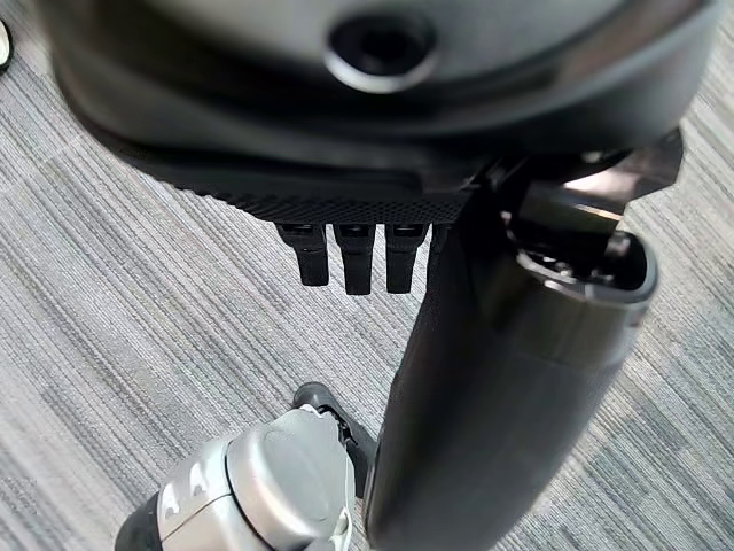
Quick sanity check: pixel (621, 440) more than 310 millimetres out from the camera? yes
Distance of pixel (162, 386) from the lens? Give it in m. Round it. The depth is 0.54 metres.
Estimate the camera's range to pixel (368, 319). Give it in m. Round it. Somewhere near 0.57 metres.
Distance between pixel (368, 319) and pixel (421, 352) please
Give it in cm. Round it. About 51 centimetres apart.
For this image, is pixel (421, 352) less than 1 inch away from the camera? no
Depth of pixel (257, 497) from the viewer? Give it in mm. 197 millimetres, roughly.
